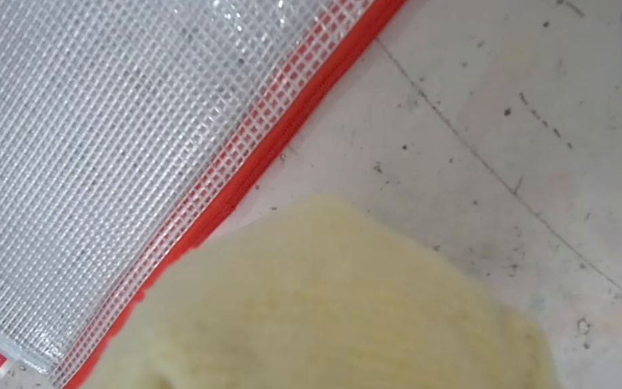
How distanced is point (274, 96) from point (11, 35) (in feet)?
0.308

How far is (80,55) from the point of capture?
15.8 centimetres

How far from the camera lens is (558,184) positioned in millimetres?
135

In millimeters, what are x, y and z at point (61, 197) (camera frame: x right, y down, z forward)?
(-93, 2, 172)

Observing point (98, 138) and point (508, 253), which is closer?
point (508, 253)

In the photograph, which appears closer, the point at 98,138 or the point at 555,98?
the point at 555,98

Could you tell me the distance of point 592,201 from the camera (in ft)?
0.441

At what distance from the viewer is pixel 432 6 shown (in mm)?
133

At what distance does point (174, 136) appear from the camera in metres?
0.157

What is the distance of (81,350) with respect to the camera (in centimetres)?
18.7

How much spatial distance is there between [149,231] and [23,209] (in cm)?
5.2

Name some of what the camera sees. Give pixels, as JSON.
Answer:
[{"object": "yellow cloth", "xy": [315, 387]}]

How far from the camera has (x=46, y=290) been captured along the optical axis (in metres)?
0.184

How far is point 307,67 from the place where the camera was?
143 millimetres

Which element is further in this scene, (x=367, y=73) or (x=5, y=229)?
(x=5, y=229)

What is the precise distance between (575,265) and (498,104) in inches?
2.11

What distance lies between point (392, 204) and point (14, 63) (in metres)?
0.138

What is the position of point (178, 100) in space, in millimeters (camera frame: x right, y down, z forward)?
(-44, -28, 154)
